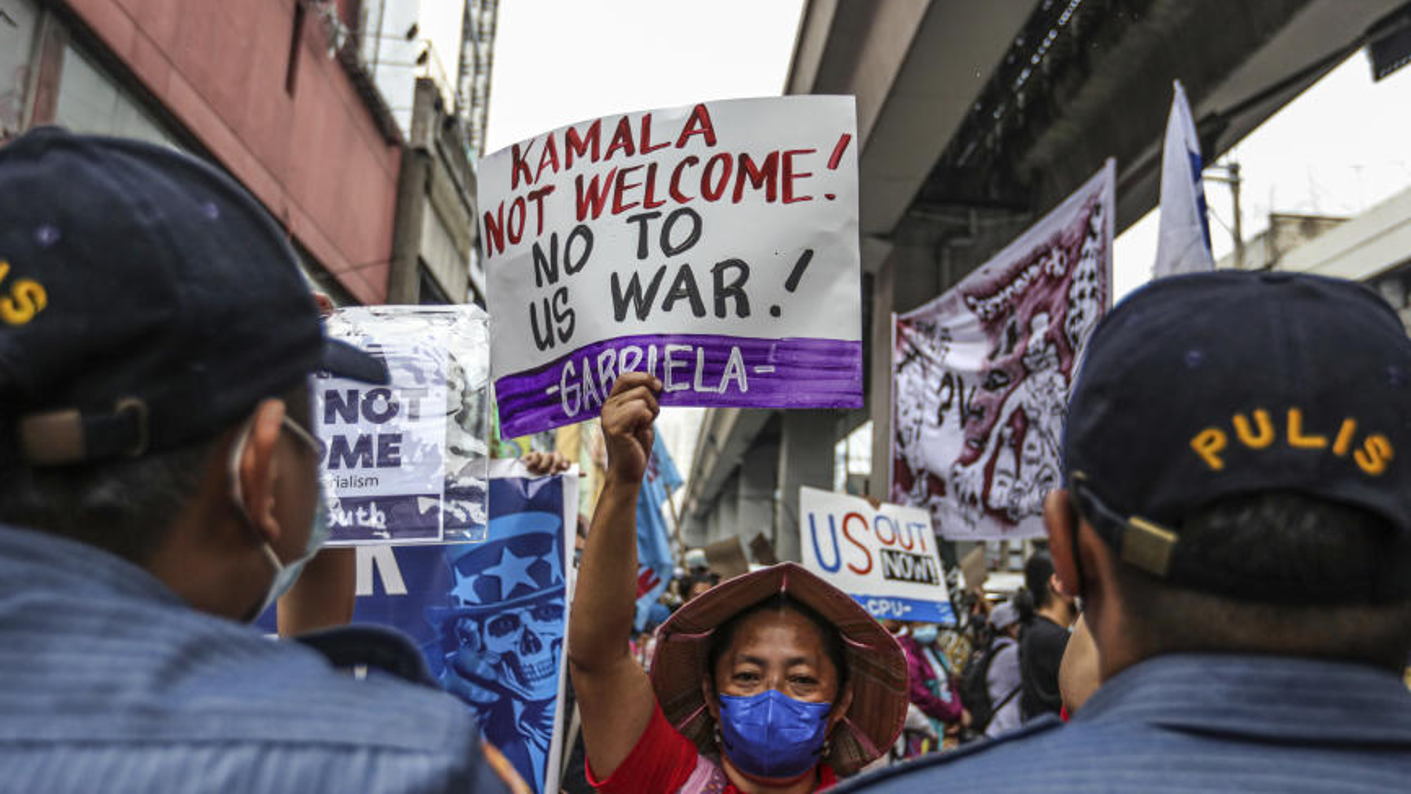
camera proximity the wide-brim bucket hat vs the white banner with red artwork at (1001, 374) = The wide-brim bucket hat.
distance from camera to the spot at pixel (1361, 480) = 82 centimeters.
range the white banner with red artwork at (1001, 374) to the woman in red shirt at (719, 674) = 210 centimeters.
